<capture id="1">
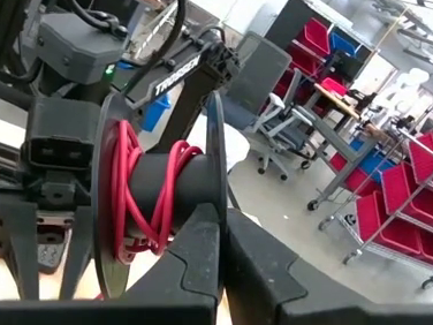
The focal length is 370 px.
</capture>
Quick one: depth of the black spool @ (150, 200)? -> 0.12 meters
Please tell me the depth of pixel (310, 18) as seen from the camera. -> 4.75 meters
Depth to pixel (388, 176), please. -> 3.26 meters
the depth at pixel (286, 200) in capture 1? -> 3.62 meters
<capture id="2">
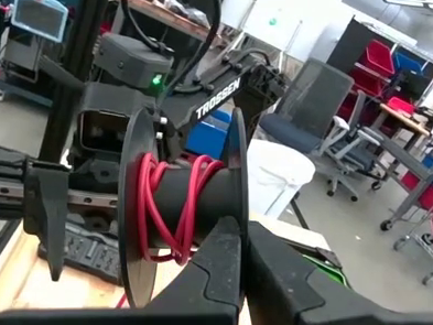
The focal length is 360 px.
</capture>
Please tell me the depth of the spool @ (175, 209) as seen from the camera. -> 0.12 meters
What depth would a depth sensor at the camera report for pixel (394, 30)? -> 5.27 meters
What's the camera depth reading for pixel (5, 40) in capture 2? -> 2.35 meters
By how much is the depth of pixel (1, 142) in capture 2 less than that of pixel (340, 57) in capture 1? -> 2.78 meters
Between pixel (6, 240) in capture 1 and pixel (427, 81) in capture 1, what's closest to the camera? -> pixel (6, 240) in capture 1
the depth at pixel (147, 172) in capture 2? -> 0.12 meters
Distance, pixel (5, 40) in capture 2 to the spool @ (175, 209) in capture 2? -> 2.76 meters
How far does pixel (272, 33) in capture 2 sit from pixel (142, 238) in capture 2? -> 5.13 meters
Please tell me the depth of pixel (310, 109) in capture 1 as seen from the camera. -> 4.26 meters
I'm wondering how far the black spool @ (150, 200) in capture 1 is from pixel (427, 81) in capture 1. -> 4.09 meters
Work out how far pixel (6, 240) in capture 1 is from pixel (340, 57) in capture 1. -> 5.10 meters
